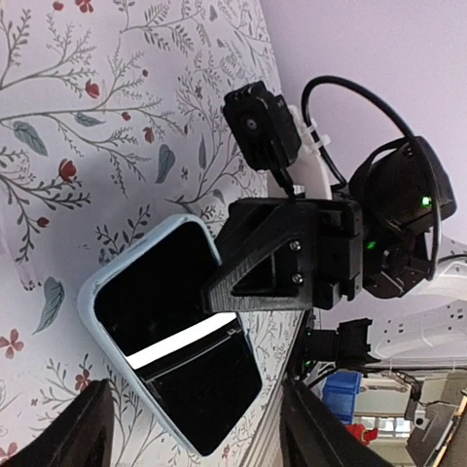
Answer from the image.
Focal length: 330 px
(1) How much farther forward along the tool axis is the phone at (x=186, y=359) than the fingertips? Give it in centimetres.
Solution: 5.5 cm.
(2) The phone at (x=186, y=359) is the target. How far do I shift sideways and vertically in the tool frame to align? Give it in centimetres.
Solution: Left 0.5 cm, down 4.4 cm.
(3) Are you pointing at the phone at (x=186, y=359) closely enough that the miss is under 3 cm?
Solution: No.
